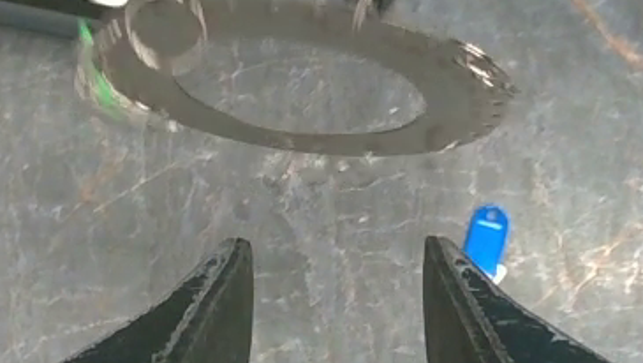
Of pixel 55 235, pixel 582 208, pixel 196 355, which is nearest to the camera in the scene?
pixel 196 355

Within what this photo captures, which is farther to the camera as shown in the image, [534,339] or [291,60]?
[291,60]

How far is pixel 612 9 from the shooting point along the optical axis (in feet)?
1.601

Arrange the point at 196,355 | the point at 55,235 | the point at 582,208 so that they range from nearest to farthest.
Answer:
the point at 196,355, the point at 582,208, the point at 55,235

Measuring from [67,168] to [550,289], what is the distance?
312 mm

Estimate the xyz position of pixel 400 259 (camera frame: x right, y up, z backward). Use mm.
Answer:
(48, -47, -461)

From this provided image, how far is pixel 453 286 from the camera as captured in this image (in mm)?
116

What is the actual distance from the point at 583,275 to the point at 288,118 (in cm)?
20.5

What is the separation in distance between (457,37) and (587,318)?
0.194m

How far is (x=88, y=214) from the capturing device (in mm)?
488

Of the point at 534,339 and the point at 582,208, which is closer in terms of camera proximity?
the point at 534,339

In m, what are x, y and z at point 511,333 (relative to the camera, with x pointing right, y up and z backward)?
(0.024, -0.019, -0.095)

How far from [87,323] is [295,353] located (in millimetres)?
129

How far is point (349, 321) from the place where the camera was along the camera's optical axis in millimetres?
455

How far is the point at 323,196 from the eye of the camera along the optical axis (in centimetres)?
47.6

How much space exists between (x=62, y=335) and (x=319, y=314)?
157mm

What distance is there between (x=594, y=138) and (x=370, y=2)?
32.3cm

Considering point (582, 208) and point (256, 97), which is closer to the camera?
point (582, 208)

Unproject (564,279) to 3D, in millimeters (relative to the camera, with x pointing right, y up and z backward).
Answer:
(144, -58, -448)

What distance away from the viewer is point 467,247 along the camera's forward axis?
0.456m

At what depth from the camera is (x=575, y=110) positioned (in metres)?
0.473

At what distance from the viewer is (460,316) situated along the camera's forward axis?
105mm

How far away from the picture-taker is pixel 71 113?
1.665ft
